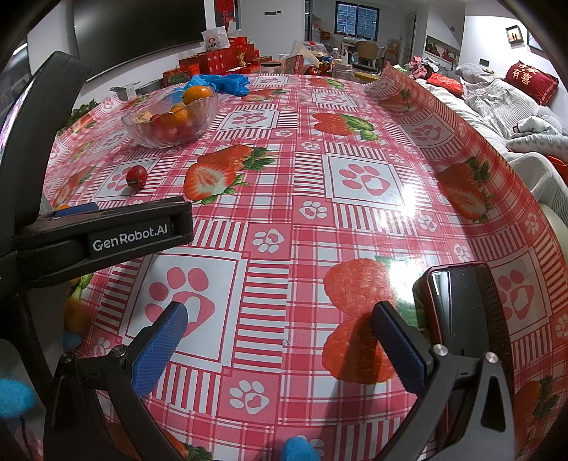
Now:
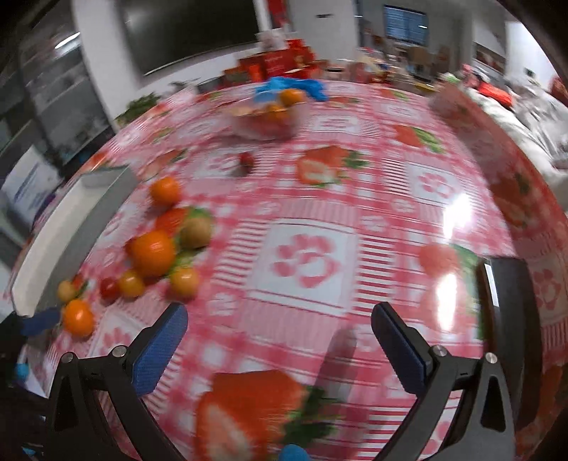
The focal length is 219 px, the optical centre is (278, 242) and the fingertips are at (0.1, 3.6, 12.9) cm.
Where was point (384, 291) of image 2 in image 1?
[273, 337]
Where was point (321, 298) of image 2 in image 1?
[194, 350]
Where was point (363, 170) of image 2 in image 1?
[267, 170]
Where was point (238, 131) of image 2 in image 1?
[140, 140]
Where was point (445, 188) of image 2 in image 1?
[376, 181]
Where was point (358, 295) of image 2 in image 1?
[240, 344]
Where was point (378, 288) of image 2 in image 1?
[265, 333]
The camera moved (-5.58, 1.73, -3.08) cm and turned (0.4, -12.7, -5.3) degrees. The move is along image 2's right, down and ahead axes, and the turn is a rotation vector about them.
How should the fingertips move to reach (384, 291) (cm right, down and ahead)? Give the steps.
Same point in image 1: (273, 337)
Lens distortion: too large to triangulate
Depth ≈ 13.5 cm
Right of the camera ≈ 7.3 cm
Down from the camera ≈ 3.4 cm
From the fingertips = (right, down, depth) − fingertips = (7.3, 3.4, 13.5) − (0.1, 3.6, 12.9) = (7.2, -0.2, 0.6) cm
Would closing now pinch that exact spot? no
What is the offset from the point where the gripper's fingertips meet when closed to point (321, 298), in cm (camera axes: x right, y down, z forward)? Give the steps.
Same point in image 1: (194, 350)
Lens distortion: too large to triangulate
Depth ≈ 13.9 cm
Right of the camera ≈ 2.8 cm
Down from the camera ≈ 3.7 cm
From the fingertips = (right, down, depth) − fingertips = (2.8, 3.7, 13.9) − (0.1, 3.6, 12.9) = (2.7, 0.1, 1.0) cm
Would closing now pinch that exact spot? maybe
